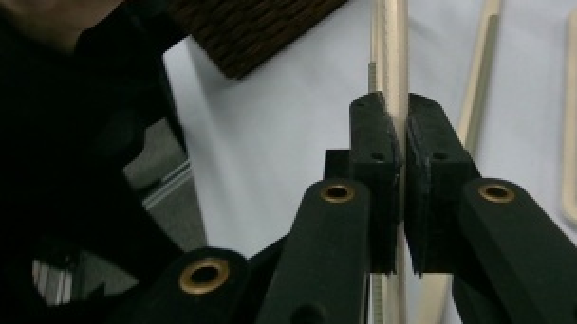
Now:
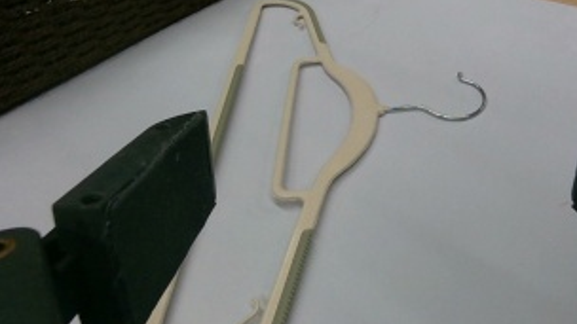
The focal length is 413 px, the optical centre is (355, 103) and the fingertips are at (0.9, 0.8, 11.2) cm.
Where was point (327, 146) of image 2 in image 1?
out of view
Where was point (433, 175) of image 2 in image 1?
out of view
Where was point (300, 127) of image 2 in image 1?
out of view
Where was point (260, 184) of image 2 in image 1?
[540, 193]
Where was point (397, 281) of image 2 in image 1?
out of view
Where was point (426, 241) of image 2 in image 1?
out of view
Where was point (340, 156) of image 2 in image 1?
out of view
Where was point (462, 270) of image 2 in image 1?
out of view
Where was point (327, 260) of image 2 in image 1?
out of view
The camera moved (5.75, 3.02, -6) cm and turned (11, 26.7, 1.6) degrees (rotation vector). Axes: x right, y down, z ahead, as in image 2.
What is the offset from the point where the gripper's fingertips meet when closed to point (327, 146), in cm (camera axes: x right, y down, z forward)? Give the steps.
Match in image 1: out of view, so can't triangulate
Depth by eye ≈ 29.1 cm
Right of the camera = (x − centre x) × depth ÷ focal length = (327 − 355) × 29.1 ÷ 413 = -2.0 cm
Down from the camera = (y − centre y) × depth ÷ focal length = (146 − 103) × 29.1 ÷ 413 = 3.0 cm
Offset = (right, down, depth) − fingertips = (-2.0, 3.0, 29.1) − (0.9, 0.8, 11.2) = (-2.9, 2.2, 17.9) cm
Would closing now pinch that exact spot? no
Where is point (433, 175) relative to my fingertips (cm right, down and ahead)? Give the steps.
Match in image 1: out of view, so can't triangulate
Depth by eye ≈ 26.1 cm
Right of the camera = (x − centre x) × depth ÷ focal length = (433 − 355) × 26.1 ÷ 413 = 4.9 cm
Down from the camera = (y − centre y) × depth ÷ focal length = (175 − 103) × 26.1 ÷ 413 = 4.6 cm
Offset = (right, down, depth) − fingertips = (4.9, 4.6, 26.1) − (0.9, 0.8, 11.2) = (4.0, 3.8, 14.9) cm
Would closing now pinch that exact spot? no
